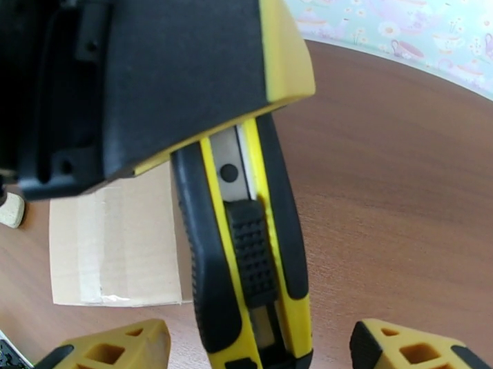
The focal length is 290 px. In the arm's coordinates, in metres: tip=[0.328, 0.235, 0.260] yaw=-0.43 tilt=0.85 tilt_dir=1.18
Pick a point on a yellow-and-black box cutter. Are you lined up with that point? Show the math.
Yellow-and-black box cutter: at (242, 251)
Where the gripper would land if it went straight down: (273, 330)
Gap right in the image ~ -0.008 m
Gap up in the image ~ 0.025 m
Image right, in the arm's axes = (cos(yaw), sin(yaw)) = (cos(-0.43), sin(-0.43)) = (0.909, -0.417)
Image up, in the arm's axes = (-sin(yaw), cos(yaw)) = (0.417, 0.909)
Move = gap right * image right + gap up * image up = -0.008 * (0.909, -0.417) + 0.025 * (0.417, 0.909) = (0.003, 0.026) m
Target = tip + move = (0.328, 0.235) + (0.003, 0.026) = (0.331, 0.261) m
Distance to move = sqrt(0.003**2 + 0.026**2) = 0.026 m
Lined up (within 0.02 m)? 0.026 >= 0.02, so no
